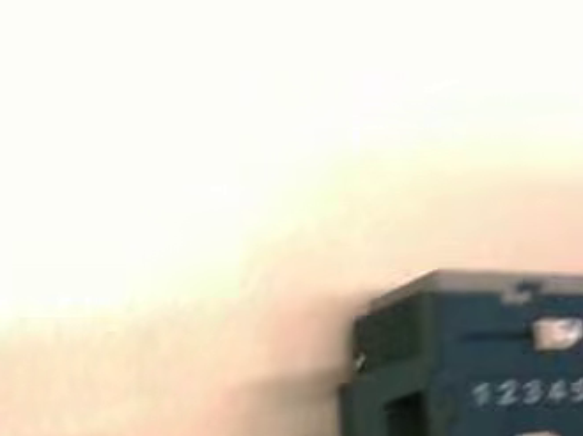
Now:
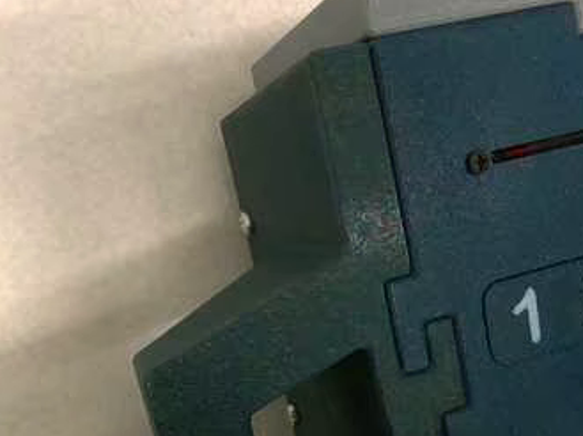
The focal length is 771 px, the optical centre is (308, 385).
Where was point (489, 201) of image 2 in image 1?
[469, 350]
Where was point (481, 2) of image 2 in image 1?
[470, 287]
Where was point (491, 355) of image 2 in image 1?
[465, 404]
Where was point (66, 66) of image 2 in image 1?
[289, 289]
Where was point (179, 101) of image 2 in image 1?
[332, 313]
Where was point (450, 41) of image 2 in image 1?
[460, 297]
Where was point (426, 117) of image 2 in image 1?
[450, 319]
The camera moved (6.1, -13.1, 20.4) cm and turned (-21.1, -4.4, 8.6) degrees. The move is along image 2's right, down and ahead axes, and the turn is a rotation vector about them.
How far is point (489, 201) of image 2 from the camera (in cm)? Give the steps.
Same point in image 1: (469, 350)
Lens distortion: small
With the camera's turn undone = (469, 350) rotated by (21.1, 4.4, -8.6) degrees = (520, 11)
Disparity in y = 11 - 201 = -190 px
Pixels from centre = 11 - 385 = -374 px
Depth = (focal length * move down - pixels from centre * move ahead) / disparity = (771 * (-13.1) - (-374) * 20.4) / (-190) = (-10100.1 - (-7629.6)) / (-190) = -2470.5 / (-190) = 13.0 cm
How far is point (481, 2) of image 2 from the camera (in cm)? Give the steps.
Same point in image 1: (470, 287)
Lens distortion: small
With the camera's turn undone = (470, 287) rotated by (21.1, 4.4, -8.6) degrees = (517, -69)
Disparity in y = -69 - 2 = -71 px
Pixels from centre = -69 - 385 = -454 px
Depth = (focal length * move down - pixels from centre * move ahead) / disparity = (771 * (-13.1) - (-454) * 20.4) / (-71) = (-10100.1 - (-9261.6)) / (-71) = -838.5 / (-71) = 11.8 cm
